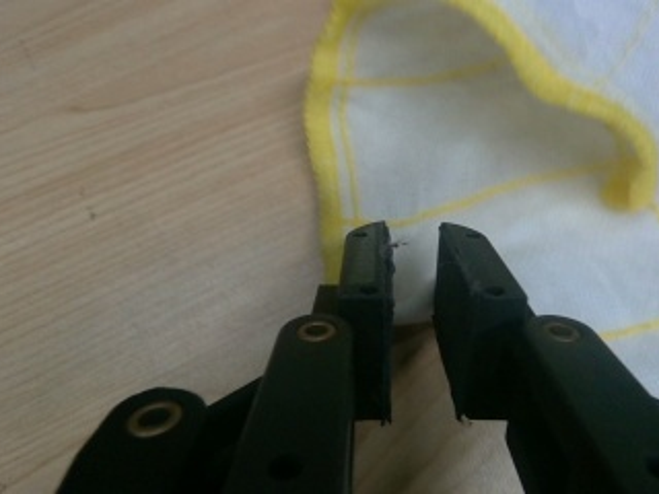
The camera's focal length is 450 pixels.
[request] What's the distance from my viewpoint to the cloth seen at (552, 132)? Reply in plain English.
[reply] About 5.0 inches.
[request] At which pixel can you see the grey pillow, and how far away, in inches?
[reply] There isn't a grey pillow in this view.
[request] camera to point (25, 182) distance pls
Reply in plain English.
[reply] The depth is 5.5 inches.
[request] Has point (77, 99) got more than 10 inches of space between it and the camera? (Y/N)
[reply] N
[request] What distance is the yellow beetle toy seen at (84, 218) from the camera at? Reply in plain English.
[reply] I'd need a view that shows the yellow beetle toy, and this one doesn't.
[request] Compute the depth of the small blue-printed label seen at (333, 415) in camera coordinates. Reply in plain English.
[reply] There isn't a small blue-printed label in this view.
